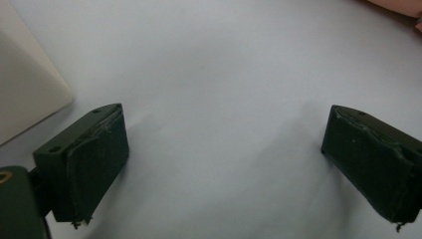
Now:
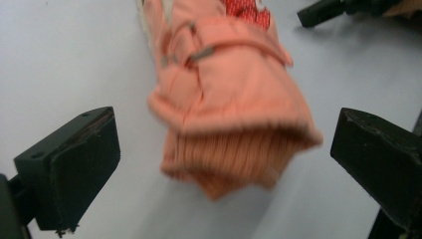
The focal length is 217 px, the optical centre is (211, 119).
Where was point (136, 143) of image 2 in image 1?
[252, 50]
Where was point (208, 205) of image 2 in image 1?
hidden
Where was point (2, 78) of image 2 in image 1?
out of view
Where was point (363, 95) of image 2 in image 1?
out of view
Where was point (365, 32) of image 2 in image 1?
out of view
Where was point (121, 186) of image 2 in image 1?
[229, 100]
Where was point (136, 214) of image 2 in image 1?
[251, 143]
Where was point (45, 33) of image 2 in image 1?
out of view
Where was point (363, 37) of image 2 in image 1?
out of view
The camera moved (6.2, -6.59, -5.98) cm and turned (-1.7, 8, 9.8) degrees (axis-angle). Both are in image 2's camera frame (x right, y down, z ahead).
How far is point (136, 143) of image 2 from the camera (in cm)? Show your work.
In image 1: (252, 50)
Lens distortion: small
Without the rotation = (252, 50) rotated by (1.7, -8, -9.8) degrees = (209, 40)
Shift in y = 40 - 143 = -103 px
Pixels from centre = 40 - 119 = -79 px
Depth = (focal length * move down - pixels from centre * move ahead) / shift = (217 * (-6.59) - (-79) * (-5.98)) / (-103) = (-1430.03 - 472.42) / (-103) = -1902.45 / (-103) = 18.5 cm
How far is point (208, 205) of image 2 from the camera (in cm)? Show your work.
In image 1: hidden, so can't triangulate
Depth: about 17.0 cm
